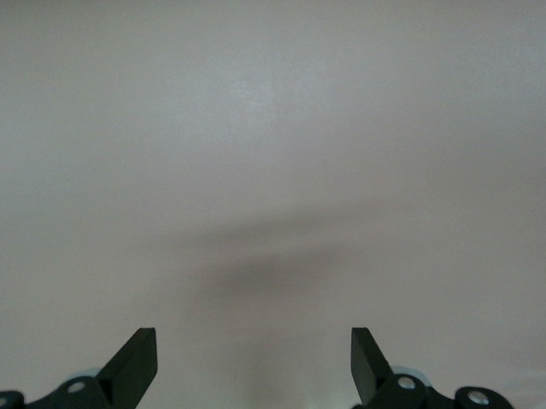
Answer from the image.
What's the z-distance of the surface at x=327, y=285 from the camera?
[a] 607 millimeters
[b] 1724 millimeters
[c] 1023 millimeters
a
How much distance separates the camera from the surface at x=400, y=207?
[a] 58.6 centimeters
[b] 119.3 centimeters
a
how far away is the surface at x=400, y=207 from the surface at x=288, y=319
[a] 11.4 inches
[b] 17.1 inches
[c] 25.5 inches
a
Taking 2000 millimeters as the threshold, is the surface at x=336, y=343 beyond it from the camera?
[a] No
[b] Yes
a
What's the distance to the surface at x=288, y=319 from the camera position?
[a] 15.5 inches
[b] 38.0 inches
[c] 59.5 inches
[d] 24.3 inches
d
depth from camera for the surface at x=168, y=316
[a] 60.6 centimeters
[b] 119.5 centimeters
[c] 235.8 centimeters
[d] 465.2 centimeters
a
